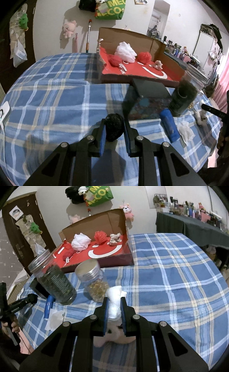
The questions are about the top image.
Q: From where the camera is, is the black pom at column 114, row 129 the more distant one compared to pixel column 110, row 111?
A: No
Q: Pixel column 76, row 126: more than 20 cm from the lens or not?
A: No
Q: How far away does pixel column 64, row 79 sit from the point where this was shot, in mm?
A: 191 mm
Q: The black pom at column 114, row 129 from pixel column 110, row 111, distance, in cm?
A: 6 cm
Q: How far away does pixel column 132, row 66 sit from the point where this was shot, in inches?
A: 13 in
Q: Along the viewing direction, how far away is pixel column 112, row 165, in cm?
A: 10 cm
